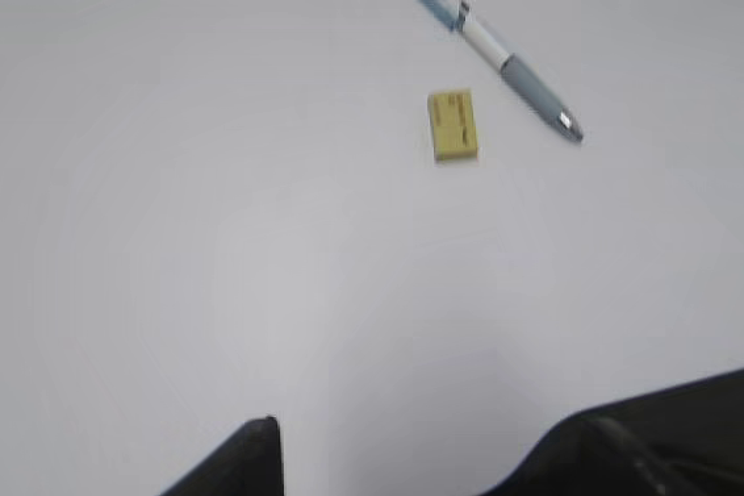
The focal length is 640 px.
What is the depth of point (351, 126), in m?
0.330
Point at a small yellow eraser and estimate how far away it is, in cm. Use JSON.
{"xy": [452, 115], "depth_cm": 32.1}
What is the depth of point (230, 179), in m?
0.321
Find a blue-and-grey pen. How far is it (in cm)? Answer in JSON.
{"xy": [531, 88], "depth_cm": 33.0}
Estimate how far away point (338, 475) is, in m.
0.293
